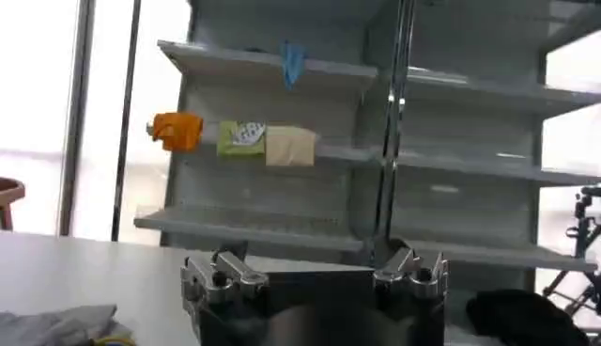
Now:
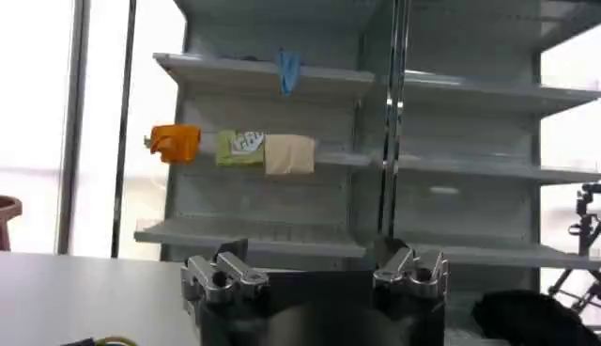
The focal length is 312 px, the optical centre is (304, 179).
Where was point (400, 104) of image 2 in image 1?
[402, 101]
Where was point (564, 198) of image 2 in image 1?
[563, 200]
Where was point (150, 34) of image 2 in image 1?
[155, 23]
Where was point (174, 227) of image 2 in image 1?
[174, 214]
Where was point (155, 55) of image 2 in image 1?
[159, 43]
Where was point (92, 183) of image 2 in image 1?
[94, 169]
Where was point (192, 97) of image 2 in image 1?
[195, 86]
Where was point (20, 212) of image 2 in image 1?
[23, 195]
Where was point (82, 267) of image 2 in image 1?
[81, 250]
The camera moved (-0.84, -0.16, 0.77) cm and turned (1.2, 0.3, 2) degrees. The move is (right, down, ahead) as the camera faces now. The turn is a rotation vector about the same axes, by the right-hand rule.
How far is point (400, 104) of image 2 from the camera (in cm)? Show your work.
Match in image 1: (402, 101)
Lens distortion: small
Corrected for the turn = (402, 101) rotated by (-1.2, -0.3, -2) degrees = (397, 105)
Parallax in x = 397 - 400 = -3 px, too small to triangulate
Depth: about 112.0 cm
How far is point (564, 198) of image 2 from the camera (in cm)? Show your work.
Match in image 1: (563, 200)
Lens distortion: small
Corrected for the turn = (563, 200) rotated by (-1.2, -0.3, -2) degrees = (561, 197)
Parallax in x = 561 - 564 = -3 px, too small to triangulate
Depth: about 156.7 cm
